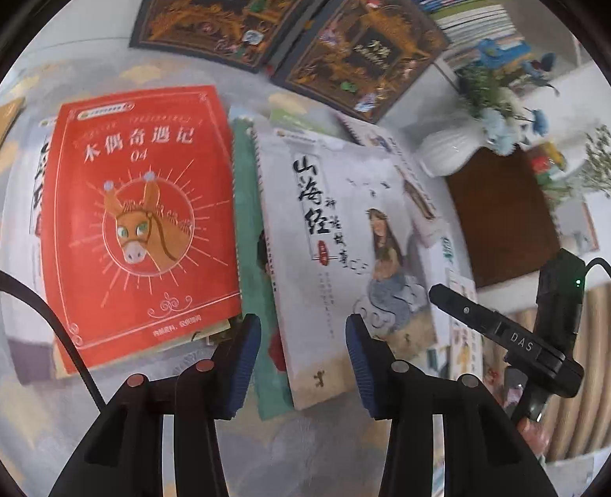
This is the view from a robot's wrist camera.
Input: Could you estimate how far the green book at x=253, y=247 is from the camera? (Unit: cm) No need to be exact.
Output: That's 15 centimeters.
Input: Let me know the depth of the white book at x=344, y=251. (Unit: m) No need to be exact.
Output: Maybe 0.19 meters.
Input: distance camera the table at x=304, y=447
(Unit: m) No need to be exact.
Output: Roughly 0.14 meters.
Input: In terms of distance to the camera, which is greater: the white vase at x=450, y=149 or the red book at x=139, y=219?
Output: The white vase sits farther back.
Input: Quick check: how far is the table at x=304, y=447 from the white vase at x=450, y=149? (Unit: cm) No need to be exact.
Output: It comes to 52 centimeters.
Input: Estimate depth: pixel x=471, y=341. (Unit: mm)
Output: 332 millimeters from the camera.
